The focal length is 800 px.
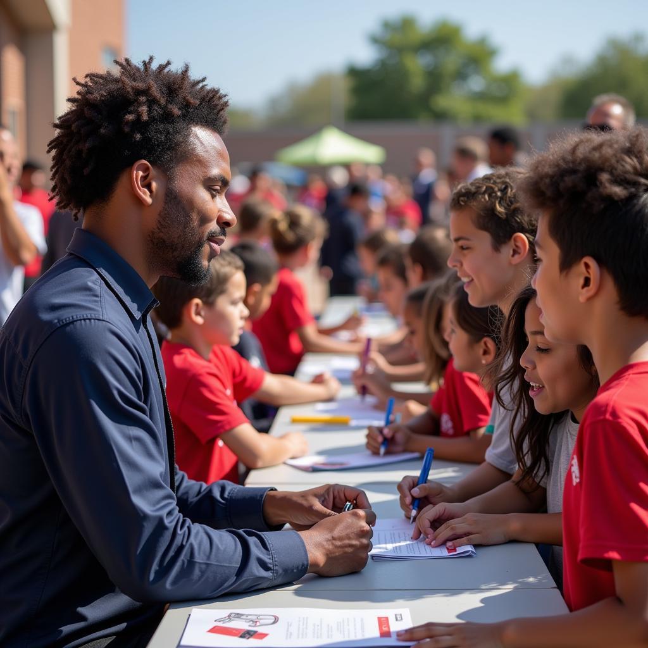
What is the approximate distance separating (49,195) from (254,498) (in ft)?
3.28

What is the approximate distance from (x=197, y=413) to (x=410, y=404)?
1.07m

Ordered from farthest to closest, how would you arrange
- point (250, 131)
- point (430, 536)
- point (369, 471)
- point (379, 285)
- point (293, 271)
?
point (250, 131), point (379, 285), point (293, 271), point (369, 471), point (430, 536)

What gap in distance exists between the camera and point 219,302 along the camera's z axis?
10.1 ft

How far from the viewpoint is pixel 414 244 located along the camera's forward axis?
4895mm

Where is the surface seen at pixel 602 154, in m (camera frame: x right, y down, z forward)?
(0.50, -0.31, 1.43)

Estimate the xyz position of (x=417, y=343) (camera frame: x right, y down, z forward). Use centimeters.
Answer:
(48, 10, 405)

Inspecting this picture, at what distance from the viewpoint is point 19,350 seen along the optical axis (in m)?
1.60

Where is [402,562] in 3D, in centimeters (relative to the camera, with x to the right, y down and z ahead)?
(19, 58, 193)

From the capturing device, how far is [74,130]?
190 cm

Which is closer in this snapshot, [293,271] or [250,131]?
[293,271]

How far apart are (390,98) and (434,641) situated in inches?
2742

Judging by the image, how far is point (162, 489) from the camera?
161 cm

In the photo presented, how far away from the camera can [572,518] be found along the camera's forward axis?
1.52 meters

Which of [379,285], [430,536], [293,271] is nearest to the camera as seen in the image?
[430,536]

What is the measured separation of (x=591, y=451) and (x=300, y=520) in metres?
0.97

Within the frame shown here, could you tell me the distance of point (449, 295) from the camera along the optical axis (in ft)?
10.5

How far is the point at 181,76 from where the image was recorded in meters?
2.00

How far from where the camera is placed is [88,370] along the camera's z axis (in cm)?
154

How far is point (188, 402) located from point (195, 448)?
22cm

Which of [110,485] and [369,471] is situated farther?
[369,471]

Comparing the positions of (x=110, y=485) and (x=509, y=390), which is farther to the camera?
(x=509, y=390)

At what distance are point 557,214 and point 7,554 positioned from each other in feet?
4.27
